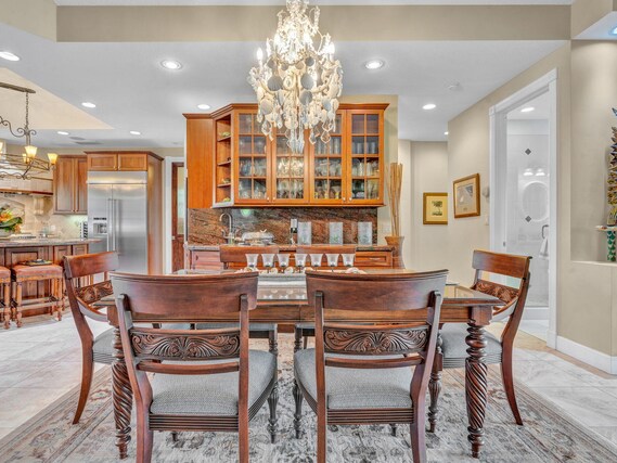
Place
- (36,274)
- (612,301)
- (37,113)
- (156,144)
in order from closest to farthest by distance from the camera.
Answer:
(612,301)
(36,274)
(37,113)
(156,144)

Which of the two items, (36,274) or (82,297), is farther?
(36,274)

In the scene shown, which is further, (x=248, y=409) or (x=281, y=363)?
(x=281, y=363)

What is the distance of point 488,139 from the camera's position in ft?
12.9

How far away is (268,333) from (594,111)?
124 inches

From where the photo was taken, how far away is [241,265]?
125 inches

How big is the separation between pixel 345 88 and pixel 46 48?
2858 millimetres

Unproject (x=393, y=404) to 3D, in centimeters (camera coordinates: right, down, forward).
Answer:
(30, 62, 120)

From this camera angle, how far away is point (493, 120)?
3.81 meters

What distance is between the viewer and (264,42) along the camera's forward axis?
9.42 feet

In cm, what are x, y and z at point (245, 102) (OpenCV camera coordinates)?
(-78, -159, 412)

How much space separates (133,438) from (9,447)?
56cm

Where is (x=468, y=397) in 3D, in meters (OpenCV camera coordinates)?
(0.73, 0.75, 1.53)

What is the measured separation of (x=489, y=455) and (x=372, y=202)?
9.22 ft

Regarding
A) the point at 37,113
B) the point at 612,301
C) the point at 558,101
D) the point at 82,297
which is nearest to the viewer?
the point at 82,297

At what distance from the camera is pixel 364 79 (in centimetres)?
358

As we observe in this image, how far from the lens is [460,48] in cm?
294

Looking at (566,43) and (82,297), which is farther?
(566,43)

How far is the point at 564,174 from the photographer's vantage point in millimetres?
2863

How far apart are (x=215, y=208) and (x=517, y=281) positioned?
4245mm

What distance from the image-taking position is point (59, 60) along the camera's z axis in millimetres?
3062

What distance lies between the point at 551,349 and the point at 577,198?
1310 mm

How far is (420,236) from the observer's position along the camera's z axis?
6027 mm
